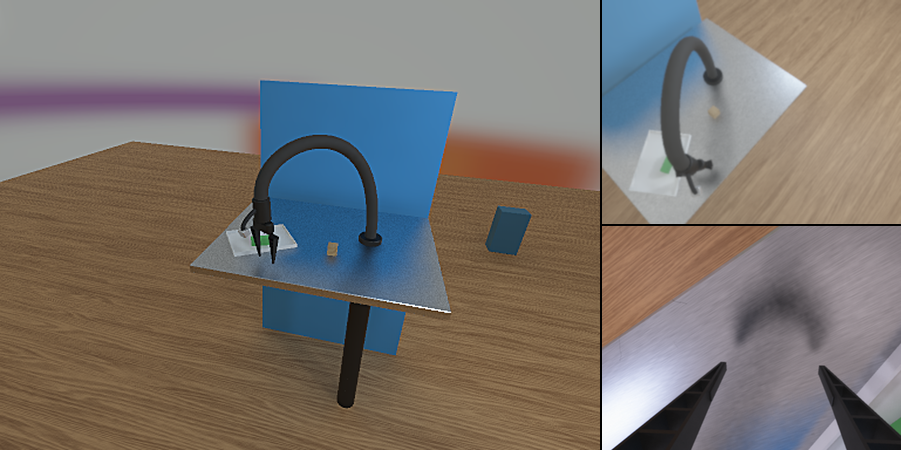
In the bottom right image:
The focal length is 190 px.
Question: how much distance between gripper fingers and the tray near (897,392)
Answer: The distance separating the tray near (897,392) from the fingertips is 0.107 m.

